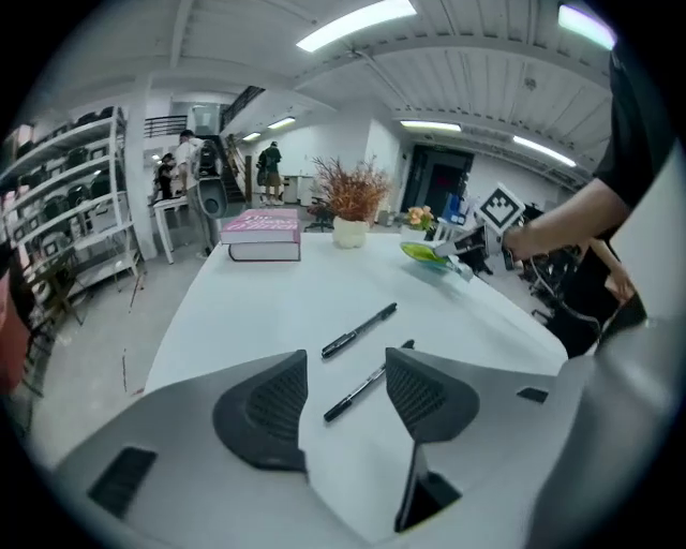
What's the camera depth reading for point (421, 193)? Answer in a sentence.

The depth is 426 cm.

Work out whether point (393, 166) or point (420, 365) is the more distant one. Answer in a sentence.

Point (393, 166) is the more distant one.

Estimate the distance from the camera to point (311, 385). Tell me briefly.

14 cm or so.

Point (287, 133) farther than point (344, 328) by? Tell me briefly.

319 cm behind.

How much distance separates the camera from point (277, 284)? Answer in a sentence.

Its depth is about 28 cm.

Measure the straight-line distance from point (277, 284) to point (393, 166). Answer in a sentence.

I get 437 cm.

